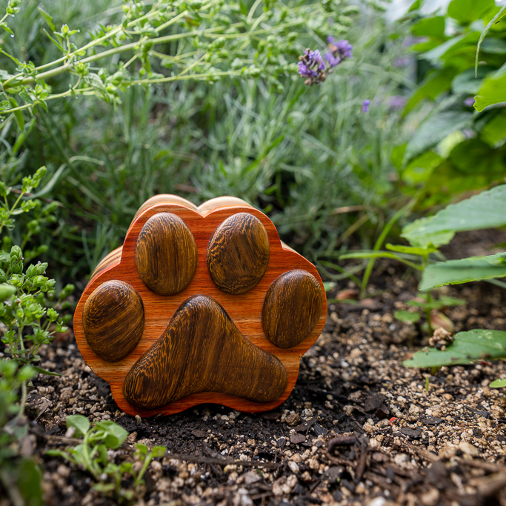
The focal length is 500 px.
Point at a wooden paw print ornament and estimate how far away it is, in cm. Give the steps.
Pixel: (200, 309)
Endpoints: (75, 334), (321, 288)
Apparent size = sqrt((321 - 75)^2 + (334 - 288)^2) = 250 px
Real size ≈ 13.1 cm
Distance from the camera = focal length * real size / apparent size = 500 * 13.1 / 250 = 26.2 cm
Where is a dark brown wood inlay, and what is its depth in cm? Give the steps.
Pixel: (204, 360)
Endpoints: (130, 368), (278, 358)
Apparent size = sqrt((278 - 130)^2 + (368 - 358)^2) = 148 px
Real size ≈ 7.8 cm
Distance from the camera = focal length * real size / apparent size = 500 * 7.8 / 148 = 26.4 cm
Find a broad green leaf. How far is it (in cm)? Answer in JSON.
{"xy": [481, 270], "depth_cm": 20.5}
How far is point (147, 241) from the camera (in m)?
0.250
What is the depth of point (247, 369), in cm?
26.8
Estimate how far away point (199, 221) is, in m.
0.261
